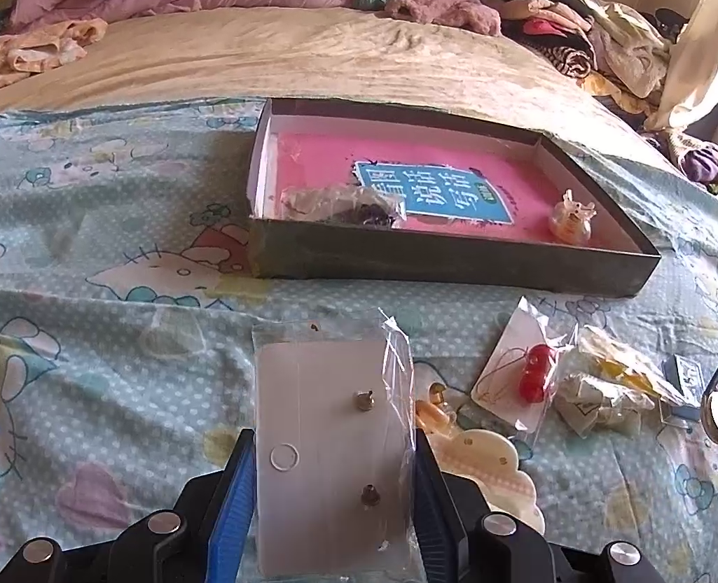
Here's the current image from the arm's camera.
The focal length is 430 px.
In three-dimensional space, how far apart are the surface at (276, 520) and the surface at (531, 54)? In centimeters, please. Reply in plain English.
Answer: Approximately 145.9 cm.
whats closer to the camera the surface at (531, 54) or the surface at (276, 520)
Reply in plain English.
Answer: The surface at (276, 520) is nearer the lens.
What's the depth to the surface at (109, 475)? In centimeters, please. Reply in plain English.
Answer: I'd say 14.8 cm.
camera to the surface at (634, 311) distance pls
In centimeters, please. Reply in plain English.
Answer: The surface at (634, 311) sits about 28.9 cm away.
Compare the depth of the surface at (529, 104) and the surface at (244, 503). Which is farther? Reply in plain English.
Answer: The surface at (529, 104), it's more distant.
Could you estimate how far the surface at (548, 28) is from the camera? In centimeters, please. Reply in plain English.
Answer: 135.7 cm, roughly.
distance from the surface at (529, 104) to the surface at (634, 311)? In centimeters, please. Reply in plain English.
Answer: The distance is about 54.1 cm.
